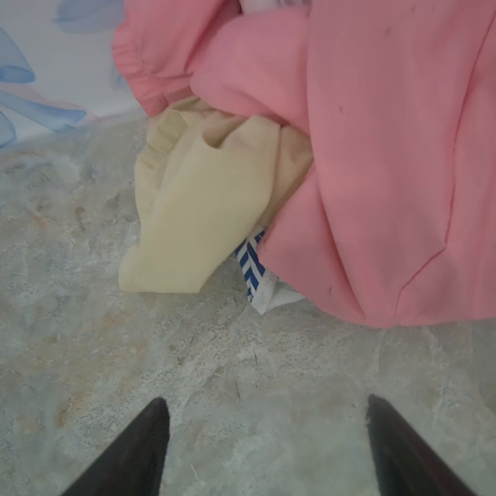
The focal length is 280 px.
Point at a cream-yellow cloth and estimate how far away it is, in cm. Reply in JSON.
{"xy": [200, 205], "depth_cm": 18.1}
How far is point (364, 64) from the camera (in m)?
0.122
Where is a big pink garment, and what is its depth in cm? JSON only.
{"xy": [454, 152], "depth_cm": 13.8}
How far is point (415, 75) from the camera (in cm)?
11.8
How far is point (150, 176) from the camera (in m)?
0.269
